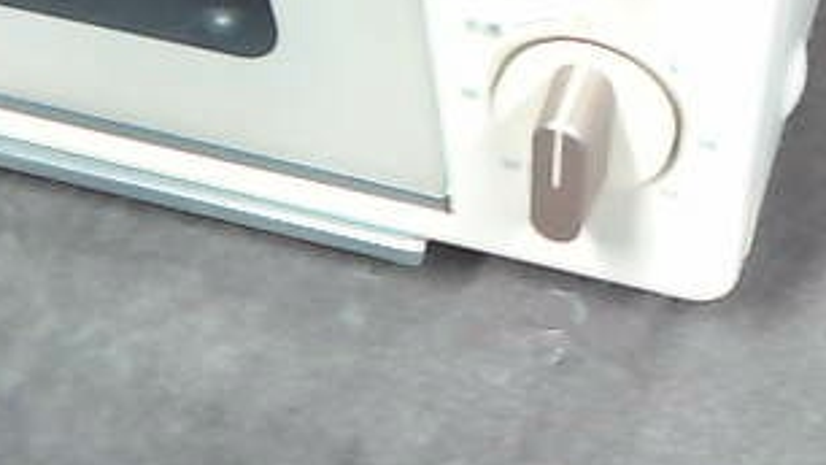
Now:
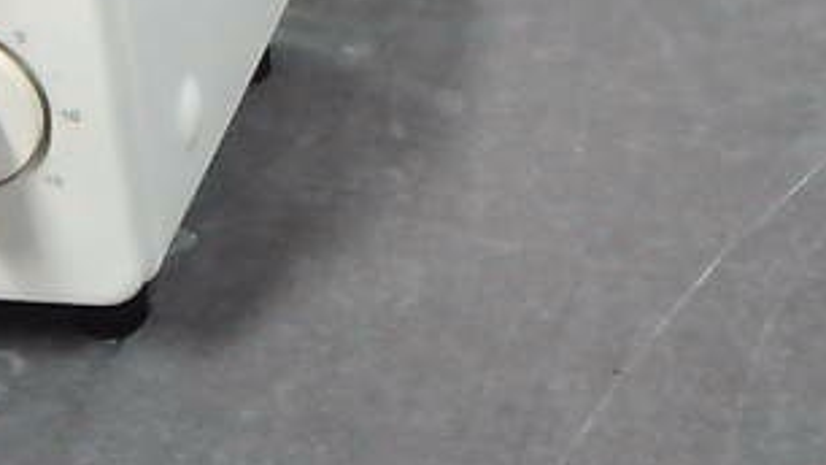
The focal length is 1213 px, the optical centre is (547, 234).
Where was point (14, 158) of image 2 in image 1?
[637, 175]
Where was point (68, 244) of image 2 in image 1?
[668, 245]
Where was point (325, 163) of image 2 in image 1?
out of view
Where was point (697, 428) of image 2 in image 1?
out of view
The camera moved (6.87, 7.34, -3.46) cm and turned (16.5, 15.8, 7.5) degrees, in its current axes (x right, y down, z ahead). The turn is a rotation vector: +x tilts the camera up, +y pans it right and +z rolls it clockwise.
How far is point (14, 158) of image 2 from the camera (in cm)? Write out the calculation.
In image 1: (637, 175)
Lens distortion: small
With the camera's turn undone = (637, 175) rotated by (-16.5, -15.8, -7.5) degrees = (310, 544)
Disparity in y = 544 - 158 = 386 px
Pixels from centre = 544 - 234 = 310 px
Depth = (focal length · move down - pixels from centre · move ahead) / disparity = (1213 · 7.34 - 310 · (-3.46)) / 386 = (8903.42 - (-1072.6)) / 386 = 9976.02 / 386 = 25.8 cm
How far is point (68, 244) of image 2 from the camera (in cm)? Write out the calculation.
In image 1: (668, 245)
Lens distortion: small
With the camera's turn undone = (668, 245) rotated by (-16.5, -15.8, -7.5) degrees = (352, 614)
Disparity in y = 614 - 244 = 370 px
Pixels from centre = 614 - 234 = 380 px
Depth = (focal length · move down - pixels from centre · move ahead) / disparity = (1213 · 7.34 - 380 · (-3.46)) / 370 = (8903.42 - (-1314.8)) / 370 = 10218.22 / 370 = 27.6 cm
